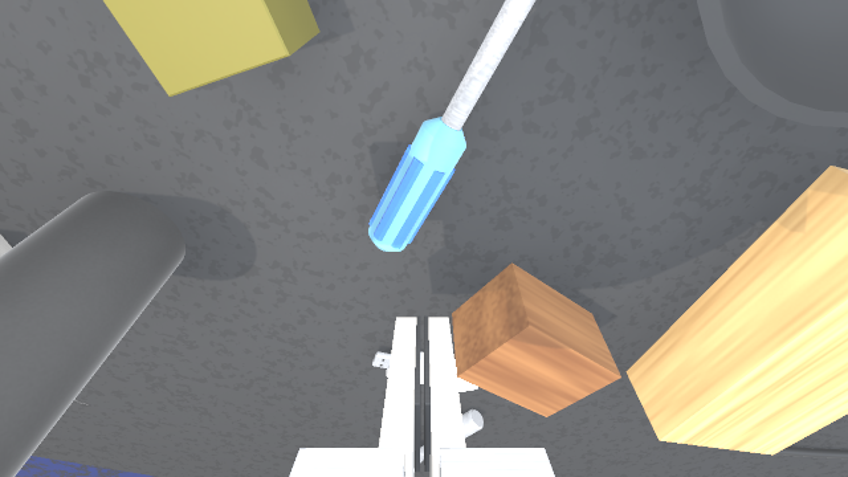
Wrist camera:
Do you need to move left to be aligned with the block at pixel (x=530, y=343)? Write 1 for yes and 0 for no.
0
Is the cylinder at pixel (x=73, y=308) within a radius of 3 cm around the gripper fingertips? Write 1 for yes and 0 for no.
0
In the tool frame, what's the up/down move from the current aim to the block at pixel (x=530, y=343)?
Down: 0.2 cm
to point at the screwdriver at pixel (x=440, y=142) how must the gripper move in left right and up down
Right: 0.4 cm; up: 5.6 cm
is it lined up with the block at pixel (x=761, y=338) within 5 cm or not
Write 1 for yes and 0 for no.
0
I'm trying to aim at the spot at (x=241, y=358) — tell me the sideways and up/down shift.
Left: 7.7 cm; down: 3.5 cm
